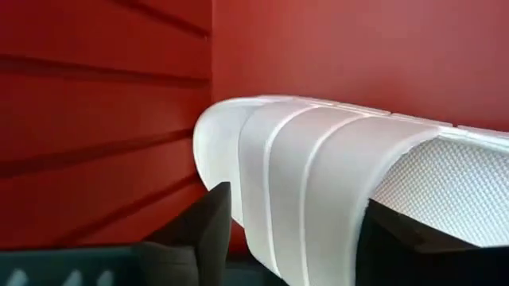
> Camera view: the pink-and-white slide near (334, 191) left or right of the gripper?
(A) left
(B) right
B
